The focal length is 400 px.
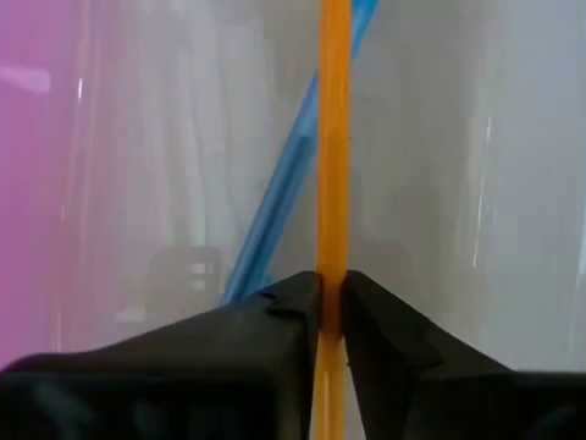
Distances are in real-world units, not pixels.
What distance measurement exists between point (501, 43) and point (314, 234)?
0.072 m

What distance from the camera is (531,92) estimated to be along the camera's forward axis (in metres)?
0.107

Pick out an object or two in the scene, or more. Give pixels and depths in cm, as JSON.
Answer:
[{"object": "slim orange pencil", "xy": [333, 146], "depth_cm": 10.2}, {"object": "blue pen", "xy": [289, 194], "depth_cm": 11.1}]

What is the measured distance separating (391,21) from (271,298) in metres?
0.082

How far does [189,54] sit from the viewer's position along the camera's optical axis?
114mm

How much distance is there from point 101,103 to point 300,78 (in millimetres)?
59

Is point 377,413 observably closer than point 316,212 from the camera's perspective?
Yes

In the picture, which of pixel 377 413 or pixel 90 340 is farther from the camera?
pixel 90 340

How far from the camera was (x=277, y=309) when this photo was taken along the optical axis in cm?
8.0

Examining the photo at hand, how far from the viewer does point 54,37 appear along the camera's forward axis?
4.51 inches

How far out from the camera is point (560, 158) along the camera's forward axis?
10.7 centimetres

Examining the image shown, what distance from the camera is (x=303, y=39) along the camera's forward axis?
11.2 centimetres

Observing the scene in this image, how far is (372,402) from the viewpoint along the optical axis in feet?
0.264

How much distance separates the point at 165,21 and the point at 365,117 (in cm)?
6.4

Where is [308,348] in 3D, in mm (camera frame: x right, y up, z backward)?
(3, -27, -83)

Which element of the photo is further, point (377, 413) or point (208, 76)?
point (208, 76)

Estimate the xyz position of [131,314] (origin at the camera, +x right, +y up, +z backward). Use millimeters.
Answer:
(-48, -28, -116)

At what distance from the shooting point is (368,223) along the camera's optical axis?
0.365 feet
